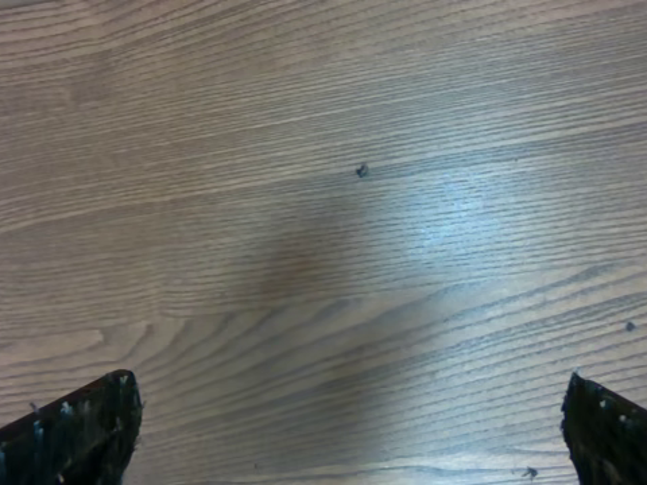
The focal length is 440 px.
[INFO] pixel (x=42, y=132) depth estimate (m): 0.351
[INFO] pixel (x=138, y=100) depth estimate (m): 0.340
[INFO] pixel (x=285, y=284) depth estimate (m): 0.322
